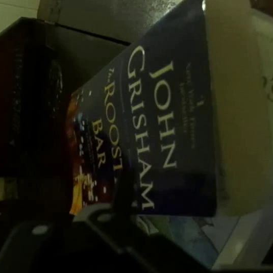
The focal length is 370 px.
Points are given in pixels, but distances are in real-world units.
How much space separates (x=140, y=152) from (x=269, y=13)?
10.7cm

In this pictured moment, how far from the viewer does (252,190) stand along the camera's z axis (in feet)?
0.527

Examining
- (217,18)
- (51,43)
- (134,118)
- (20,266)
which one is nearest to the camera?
(20,266)

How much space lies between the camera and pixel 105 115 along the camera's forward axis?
24.7cm

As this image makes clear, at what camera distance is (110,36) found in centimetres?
37.8

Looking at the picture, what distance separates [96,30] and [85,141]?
6.92 inches

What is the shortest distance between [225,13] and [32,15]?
943 millimetres

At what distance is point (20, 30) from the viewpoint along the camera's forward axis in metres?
0.594

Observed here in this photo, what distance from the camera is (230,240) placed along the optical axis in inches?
7.41

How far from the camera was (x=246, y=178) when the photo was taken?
160 millimetres

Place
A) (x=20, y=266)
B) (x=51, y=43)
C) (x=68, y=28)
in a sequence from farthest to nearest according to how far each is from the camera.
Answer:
1. (x=51, y=43)
2. (x=68, y=28)
3. (x=20, y=266)

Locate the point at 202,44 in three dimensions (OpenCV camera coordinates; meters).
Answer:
(0.029, -0.040, 0.162)

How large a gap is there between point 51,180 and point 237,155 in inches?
7.84

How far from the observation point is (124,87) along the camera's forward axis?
221mm

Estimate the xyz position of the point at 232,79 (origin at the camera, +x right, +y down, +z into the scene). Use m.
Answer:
(0.042, -0.025, 0.162)

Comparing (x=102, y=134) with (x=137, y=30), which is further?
(x=137, y=30)

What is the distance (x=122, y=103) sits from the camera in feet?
0.736

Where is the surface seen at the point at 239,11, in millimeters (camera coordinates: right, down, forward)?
(46, -56, 167)

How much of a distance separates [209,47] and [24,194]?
8.15 inches

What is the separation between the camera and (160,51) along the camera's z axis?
188mm

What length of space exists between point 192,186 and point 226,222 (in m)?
0.038

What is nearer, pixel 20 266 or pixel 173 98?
pixel 20 266
